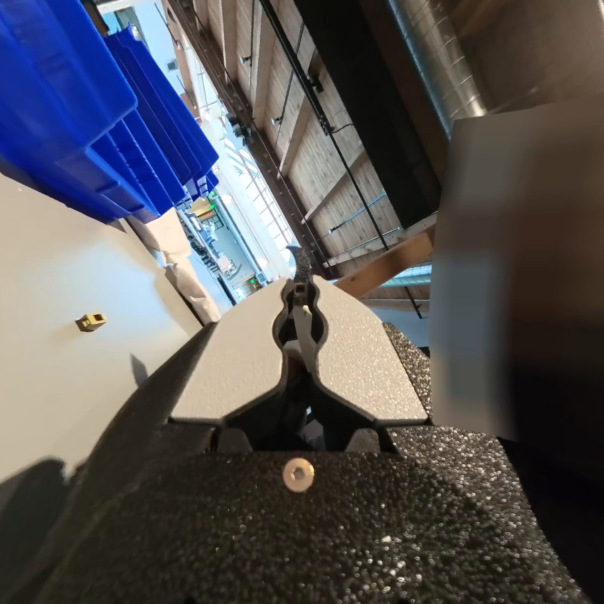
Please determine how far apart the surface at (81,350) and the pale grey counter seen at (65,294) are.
approx 4.4cm
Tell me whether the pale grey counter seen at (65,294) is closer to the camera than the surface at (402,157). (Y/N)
Y
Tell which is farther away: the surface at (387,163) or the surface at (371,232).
The surface at (371,232) lies farther out.
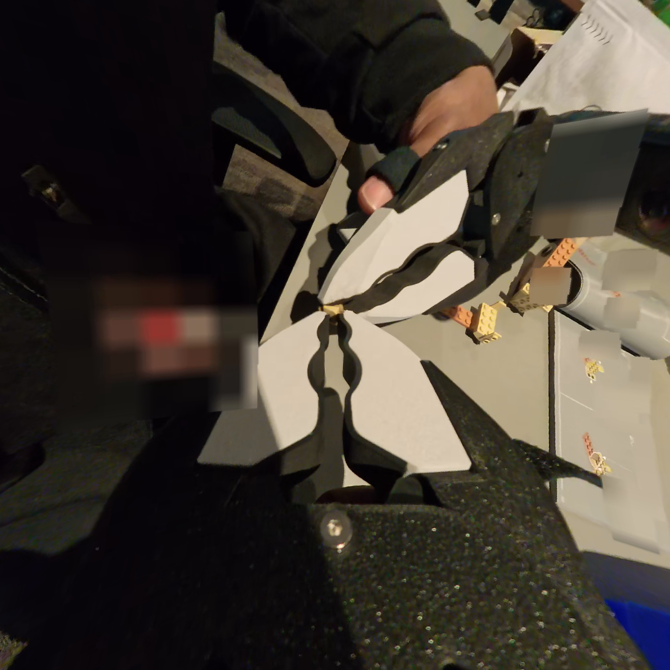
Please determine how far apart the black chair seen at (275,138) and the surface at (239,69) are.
approx 160.7cm
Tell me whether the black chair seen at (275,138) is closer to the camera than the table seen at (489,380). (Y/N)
N
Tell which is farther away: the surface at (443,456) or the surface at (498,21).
The surface at (498,21) lies farther out.
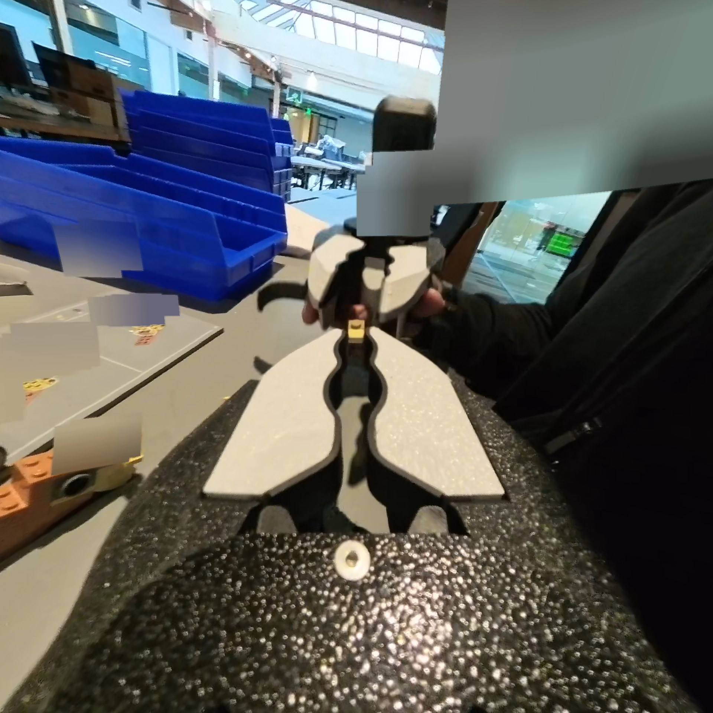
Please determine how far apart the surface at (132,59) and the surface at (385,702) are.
approx 768.9cm
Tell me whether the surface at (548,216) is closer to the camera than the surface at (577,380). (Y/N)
N
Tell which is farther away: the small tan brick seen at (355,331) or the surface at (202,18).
The surface at (202,18) lies farther out.
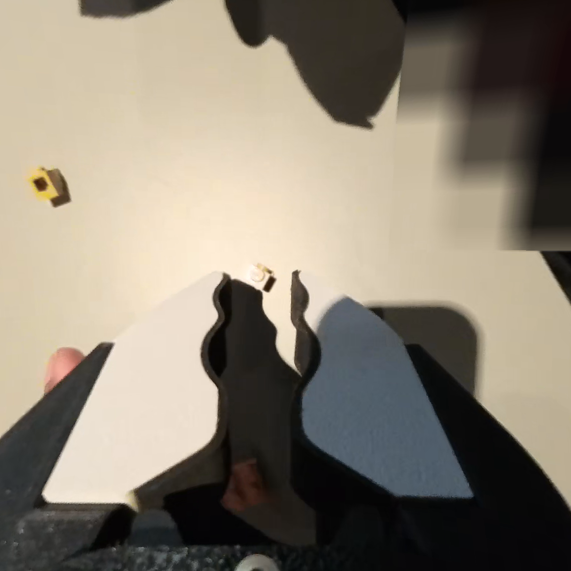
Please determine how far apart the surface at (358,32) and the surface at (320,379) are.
approx 13.8cm
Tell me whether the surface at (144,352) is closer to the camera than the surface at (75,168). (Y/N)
Y
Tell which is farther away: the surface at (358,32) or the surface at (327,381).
The surface at (358,32) lies farther out.
